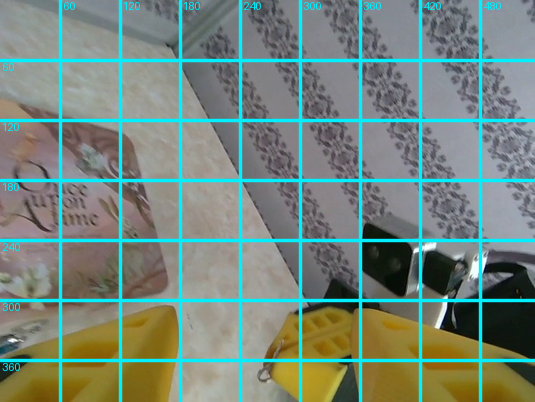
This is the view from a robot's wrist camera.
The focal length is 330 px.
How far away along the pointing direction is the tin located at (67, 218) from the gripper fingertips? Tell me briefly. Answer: The tin located at (67, 218): 0.163 meters.
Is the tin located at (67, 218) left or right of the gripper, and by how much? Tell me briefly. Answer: Roughly 0.160 meters to the left.
